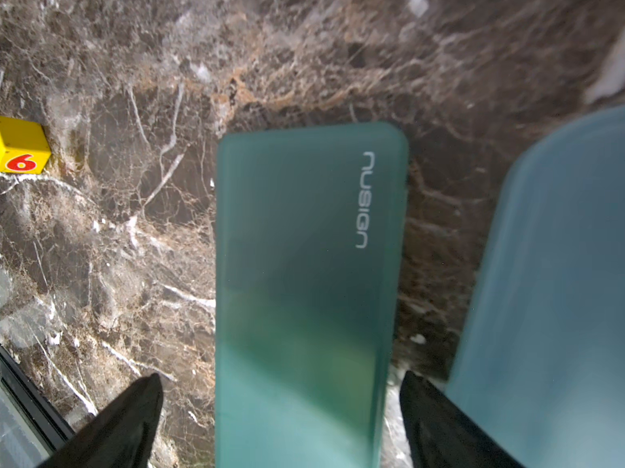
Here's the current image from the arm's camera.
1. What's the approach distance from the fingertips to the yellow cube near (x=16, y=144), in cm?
Close to 14.3 centimeters.
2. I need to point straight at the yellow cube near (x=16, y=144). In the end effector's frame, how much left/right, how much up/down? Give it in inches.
Move the gripper 7.7 inches left and 2.1 inches up.
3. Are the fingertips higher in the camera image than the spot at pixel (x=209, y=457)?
Yes.
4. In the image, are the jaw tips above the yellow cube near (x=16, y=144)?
No.
